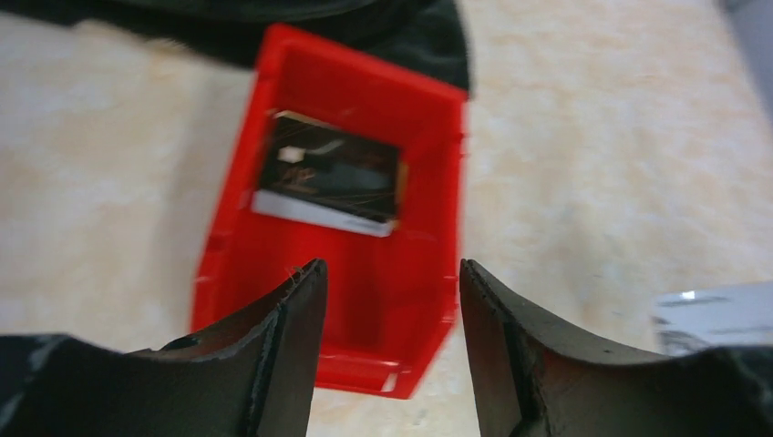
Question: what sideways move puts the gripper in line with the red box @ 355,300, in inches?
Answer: 0.9 inches to the left

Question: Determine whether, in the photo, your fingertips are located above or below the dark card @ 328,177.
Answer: Below

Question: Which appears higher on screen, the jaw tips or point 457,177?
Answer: Point 457,177

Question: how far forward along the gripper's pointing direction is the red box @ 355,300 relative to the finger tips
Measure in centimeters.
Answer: 4.2 centimeters

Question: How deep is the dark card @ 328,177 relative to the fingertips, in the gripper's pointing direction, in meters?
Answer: 0.101 meters

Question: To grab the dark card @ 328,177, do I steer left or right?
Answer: Left

